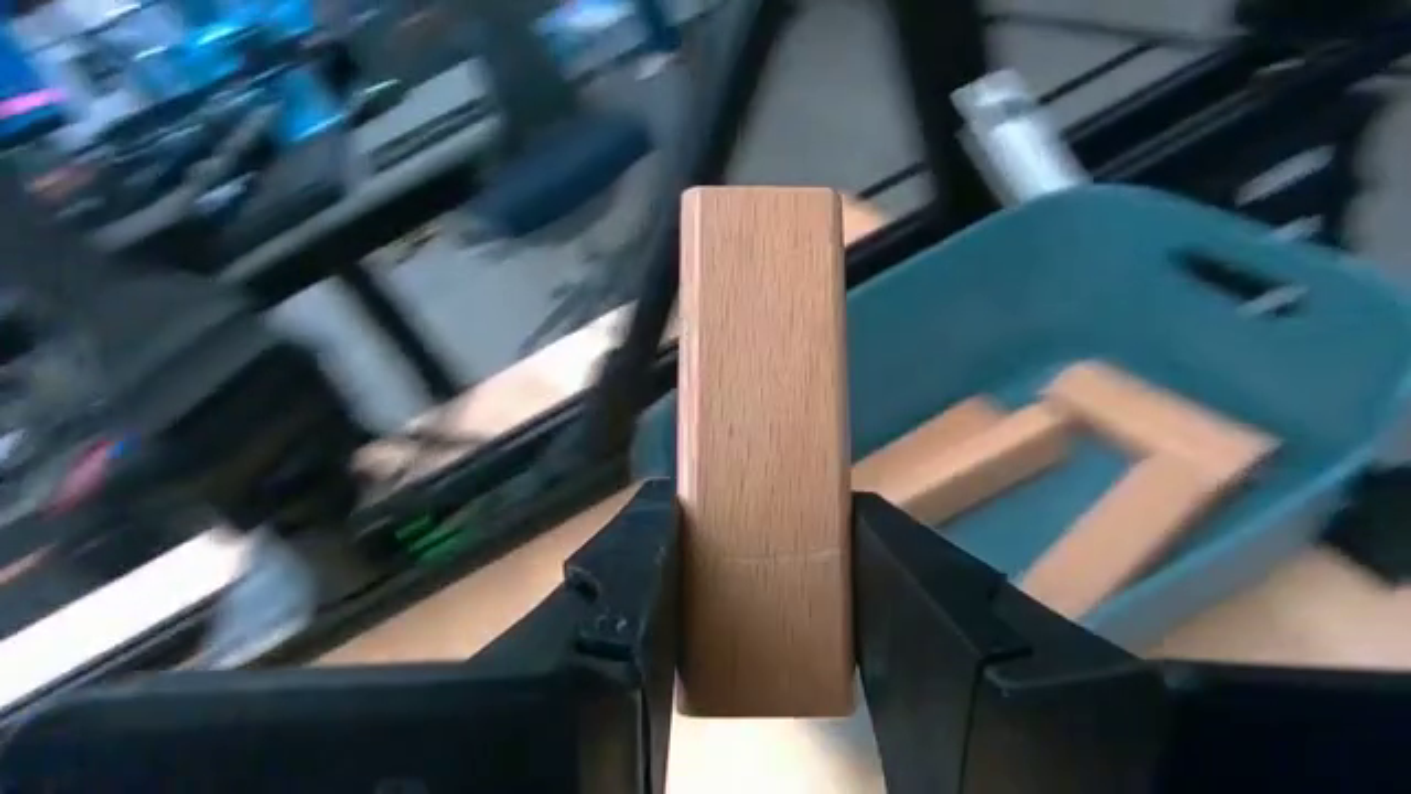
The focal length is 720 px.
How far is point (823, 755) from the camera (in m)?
0.233
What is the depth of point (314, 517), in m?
0.338
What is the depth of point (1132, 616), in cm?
18.7
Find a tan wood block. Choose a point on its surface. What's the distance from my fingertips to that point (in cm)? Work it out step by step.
Where the fingertips would meet: at (777, 529), depth ≈ 11.0 cm
Tan wood block: at (766, 444), depth ≈ 9.6 cm
Ahead = object depth - fingertip depth = 9.6 - 11.0 = -1.4 cm
Right of the fingertips ≈ -0.3 cm
Down from the fingertips ≈ -1.4 cm
Distance = √(ahead² + right² + down²) = √((-1.4)² + (-0.3)² + (-1.4)²) = 2.0 cm
